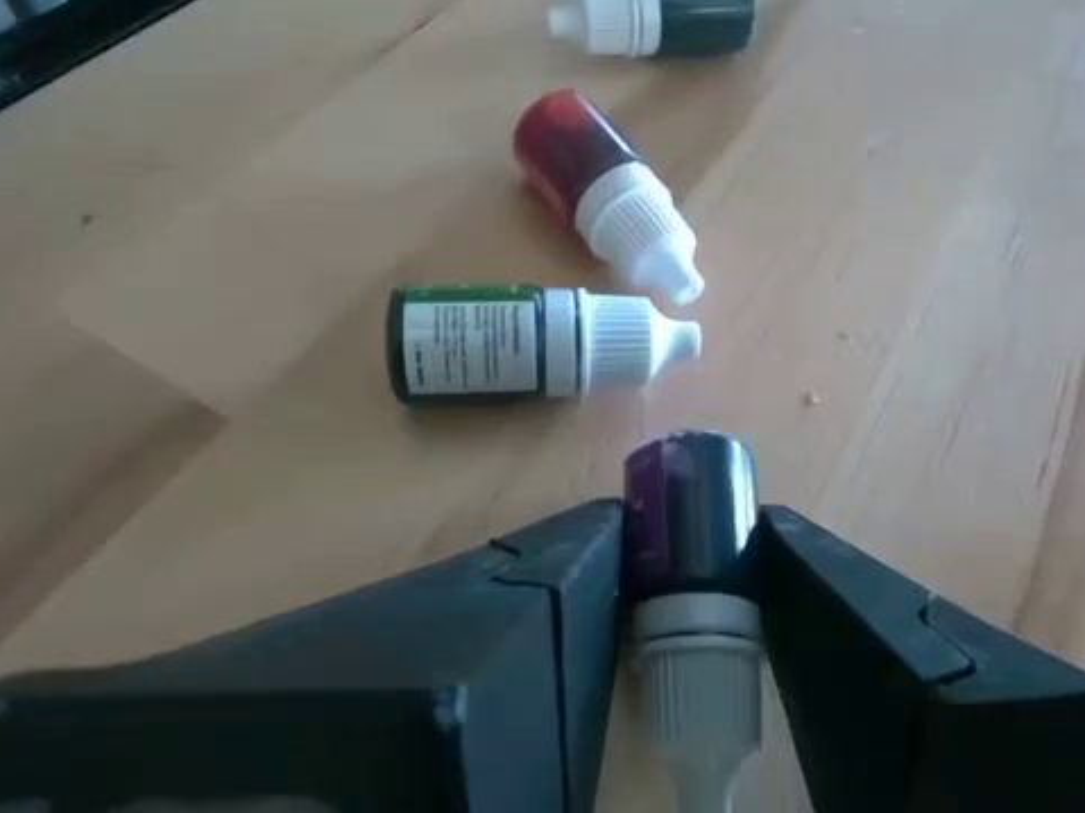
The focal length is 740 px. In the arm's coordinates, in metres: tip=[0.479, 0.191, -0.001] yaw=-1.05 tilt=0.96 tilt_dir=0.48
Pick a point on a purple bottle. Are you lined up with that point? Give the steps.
Purple bottle: at (687, 501)
Where the gripper would land, going straight down: (698, 530)
Offset right in the image ≈ -0.004 m
Offset up in the image ≈ -0.002 m
Image right, in the arm's axes = (cos(yaw), sin(yaw)) = (cos(-1.05), sin(-1.05)) = (0.498, -0.867)
Image up, in the arm's axes = (-sin(yaw), cos(yaw)) = (0.867, 0.498)
Move = offset right × image right + offset up × image up = -0.004 × (0.498, -0.867) + (-0.002) × (0.867, 0.498) = (-0.004, 0.002) m
Goal = tip + move = (0.479, 0.191) + (-0.004, 0.002) = (0.475, 0.193) m
Length of the move = √((-0.004)² + 0.002²) = 0.004 m
Lined up (within 0.02 m)? 0.004 < 0.02, so yes
